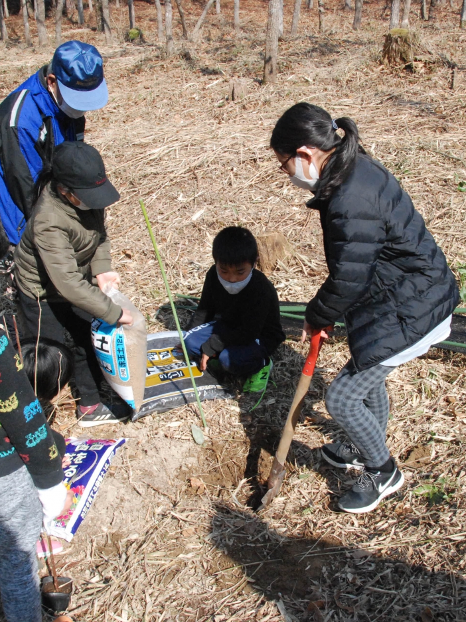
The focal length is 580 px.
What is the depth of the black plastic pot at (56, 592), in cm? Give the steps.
Edges: (51, 576), (51, 614)
Actual size ≈ 16.4 cm
Apparent size = 614 − 576 = 38 px
Depth = focal length × actual size / apparent size = 580 × 16.4 / 38 = 250.3 cm
